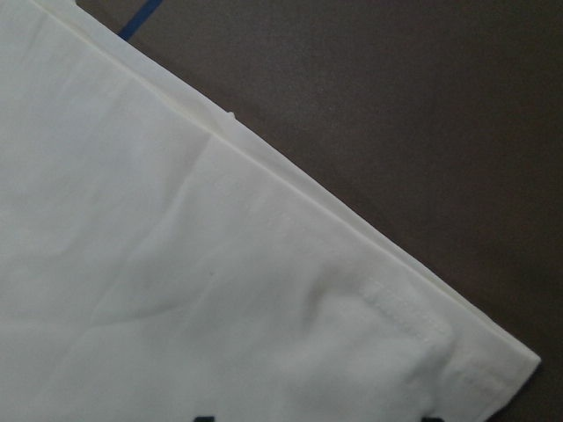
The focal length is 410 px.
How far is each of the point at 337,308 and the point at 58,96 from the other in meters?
0.207

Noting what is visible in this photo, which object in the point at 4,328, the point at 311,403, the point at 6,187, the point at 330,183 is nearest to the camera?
the point at 311,403

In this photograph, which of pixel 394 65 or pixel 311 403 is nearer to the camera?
pixel 311 403

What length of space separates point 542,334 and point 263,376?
103 mm

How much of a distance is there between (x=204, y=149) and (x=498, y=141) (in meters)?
0.128

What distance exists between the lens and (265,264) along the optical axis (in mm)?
175

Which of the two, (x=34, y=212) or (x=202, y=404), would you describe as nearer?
(x=202, y=404)

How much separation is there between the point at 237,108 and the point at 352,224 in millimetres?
85

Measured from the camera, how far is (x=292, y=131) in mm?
191

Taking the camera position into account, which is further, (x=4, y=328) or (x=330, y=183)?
(x=4, y=328)

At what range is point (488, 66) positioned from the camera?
0.553 feet

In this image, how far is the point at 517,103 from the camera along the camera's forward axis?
16.1cm

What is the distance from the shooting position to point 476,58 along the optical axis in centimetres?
17.1

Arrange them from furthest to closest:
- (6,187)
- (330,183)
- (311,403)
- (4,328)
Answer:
1. (6,187)
2. (4,328)
3. (330,183)
4. (311,403)

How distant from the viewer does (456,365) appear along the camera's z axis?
14.3 cm

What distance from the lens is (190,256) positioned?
187mm

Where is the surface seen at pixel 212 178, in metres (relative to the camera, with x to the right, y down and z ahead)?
(-0.033, -0.015, 0.192)

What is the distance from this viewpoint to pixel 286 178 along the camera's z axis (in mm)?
180

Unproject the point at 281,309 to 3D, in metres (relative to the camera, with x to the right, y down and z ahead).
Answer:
(-0.001, 0.041, 0.168)

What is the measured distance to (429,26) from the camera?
0.596 feet

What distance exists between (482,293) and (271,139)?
0.110 meters

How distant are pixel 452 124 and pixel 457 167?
0.062 feet

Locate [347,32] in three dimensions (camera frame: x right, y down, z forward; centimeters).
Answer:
(3.1, -8.5, 19.5)
